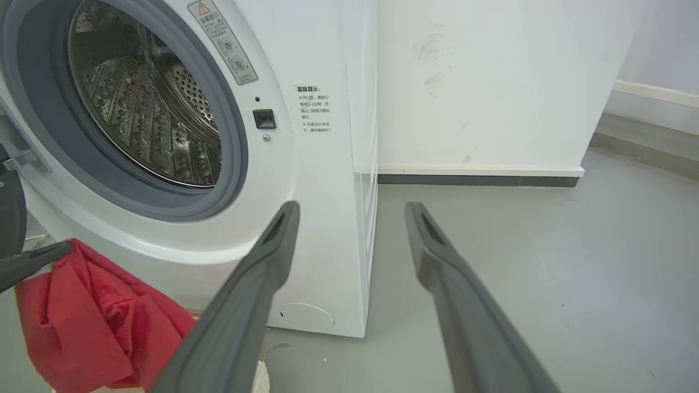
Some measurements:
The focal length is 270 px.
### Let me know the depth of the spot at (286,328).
The picture puts the spot at (286,328) at a depth of 599 millimeters.

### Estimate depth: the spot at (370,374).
In camera coordinates, the spot at (370,374) has a depth of 516 millimeters.

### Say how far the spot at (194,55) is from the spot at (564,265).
The vector from the spot at (194,55) to the spot at (564,265) has a length of 890 millimeters.

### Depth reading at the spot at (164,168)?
From the look of it, the spot at (164,168) is 642 millimeters from the camera.

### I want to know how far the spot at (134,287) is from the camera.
The camera's distance to the spot at (134,287) comes out to 256 millimeters.

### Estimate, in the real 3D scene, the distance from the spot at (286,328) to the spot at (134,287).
The spot at (286,328) and the spot at (134,287) are 409 millimeters apart.

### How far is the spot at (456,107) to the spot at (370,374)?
The distance separating the spot at (456,107) and the spot at (370,374) is roughly 751 millimeters.

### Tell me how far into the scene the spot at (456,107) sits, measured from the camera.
Along the camera's viewing axis, the spot at (456,107) is 823 millimeters out.

